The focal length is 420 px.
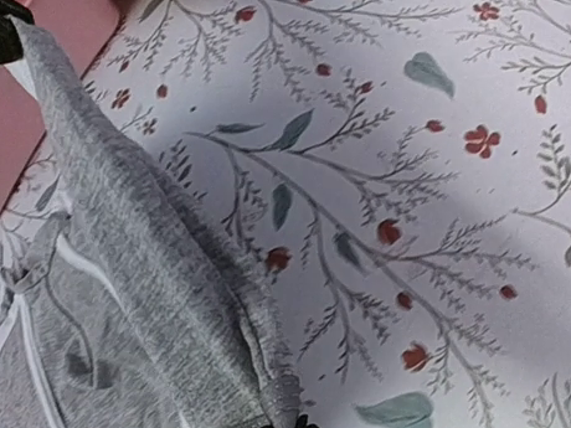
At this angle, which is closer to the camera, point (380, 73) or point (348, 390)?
point (348, 390)

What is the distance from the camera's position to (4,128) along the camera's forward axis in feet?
0.88

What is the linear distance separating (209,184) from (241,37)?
100mm

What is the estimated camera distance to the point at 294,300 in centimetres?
18.9

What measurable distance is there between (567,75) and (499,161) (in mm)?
63

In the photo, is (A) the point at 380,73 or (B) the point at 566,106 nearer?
(B) the point at 566,106

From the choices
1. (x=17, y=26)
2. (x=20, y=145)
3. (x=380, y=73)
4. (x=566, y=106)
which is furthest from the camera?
(x=20, y=145)

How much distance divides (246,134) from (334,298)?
0.331 feet

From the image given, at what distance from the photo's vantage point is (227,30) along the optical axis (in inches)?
10.19

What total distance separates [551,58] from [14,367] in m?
0.39

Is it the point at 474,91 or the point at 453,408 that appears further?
the point at 474,91

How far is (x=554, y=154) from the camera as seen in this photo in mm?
163

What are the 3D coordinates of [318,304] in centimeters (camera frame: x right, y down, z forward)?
(1.5, 4.0, 18.5)

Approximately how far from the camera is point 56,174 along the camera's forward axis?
0.938 ft

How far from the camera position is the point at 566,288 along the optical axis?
14.6cm

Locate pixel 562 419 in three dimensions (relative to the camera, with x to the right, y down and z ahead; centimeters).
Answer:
(11.2, 8.2, 13.1)

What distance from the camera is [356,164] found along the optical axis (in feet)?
0.65

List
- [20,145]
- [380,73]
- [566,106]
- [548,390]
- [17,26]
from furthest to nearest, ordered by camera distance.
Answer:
1. [20,145]
2. [380,73]
3. [566,106]
4. [548,390]
5. [17,26]

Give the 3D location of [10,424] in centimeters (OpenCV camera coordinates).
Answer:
(-20.0, 15.2, 23.6)

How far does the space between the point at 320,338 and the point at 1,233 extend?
280 millimetres

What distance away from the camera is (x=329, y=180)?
201 millimetres

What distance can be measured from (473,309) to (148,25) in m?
0.29

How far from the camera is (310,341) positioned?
0.594ft
